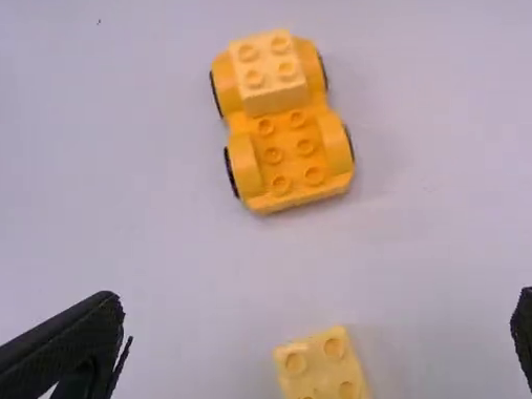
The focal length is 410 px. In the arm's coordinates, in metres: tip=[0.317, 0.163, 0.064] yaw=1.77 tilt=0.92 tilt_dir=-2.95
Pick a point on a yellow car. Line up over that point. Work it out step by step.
Yellow car: pixel (288, 152)
Going straight down, the gripper lands at: (318, 339)
Offset right in the image ≈ -0.015 m
Offset up in the image ≈ 0.085 m
Image right, in the arm's axes = (cos(yaw), sin(yaw)) = (cos(1.77), sin(1.77)) = (-0.198, 0.980)
Image up, in the arm's axes = (-sin(yaw), cos(yaw)) = (-0.980, -0.198)
Move = offset right × image right + offset up × image up = -0.015 × (-0.198, 0.980) + 0.085 × (-0.980, -0.198) = (-0.080, -0.032) m
New position = tip + move = (0.317, 0.163) + (-0.080, -0.032) = (0.237, 0.131) m
Length of the move = √((-0.080)² + (-0.032)²) = 0.086 m
Lined up already (within 0.02 m)? 0.086 ≥ 0.02, so no
